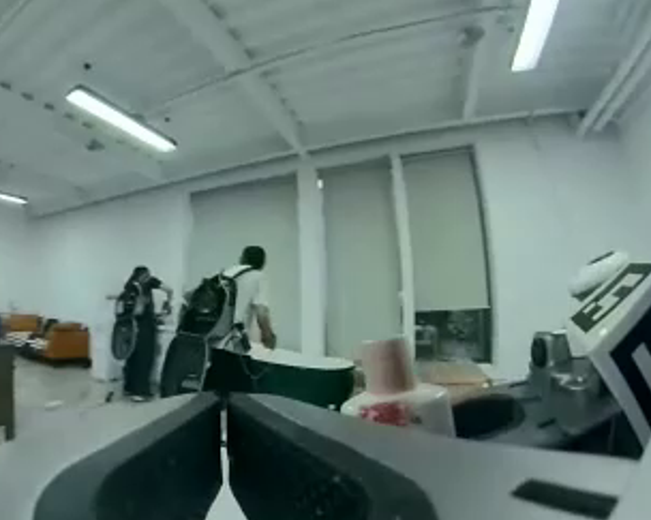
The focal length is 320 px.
Q1. What distance separates the point at (305, 332) from the camera? A rough figure will do. Tell me briefly.
A1. About 12ft.

Q2. What distance separates the point at (135, 31) from the camera? A rough figure will do. Tell me briefly.
A2. About 5ft.

Q3. What distance separates the point at (39, 129) from the camera? A rough figure will do. Tell me briefly.
A3. About 8ft.

Q4. What distance separates the point at (245, 210) from the camera? A rough figure will do. Tell me briefly.
A4. About 13ft.

Q5. What distance separates the point at (176, 90) from the camera? A rough figure will do. Tell me briefly.
A5. About 8ft.

Q6. What distance separates the point at (84, 26) from the camera? A rough figure will do. Tell me briefly.
A6. About 5ft.

Q7. What's the straight distance from the point at (245, 210) over to the point at (395, 129)? A rough figure will do. Tell me briefly.
A7. Around 7ft.

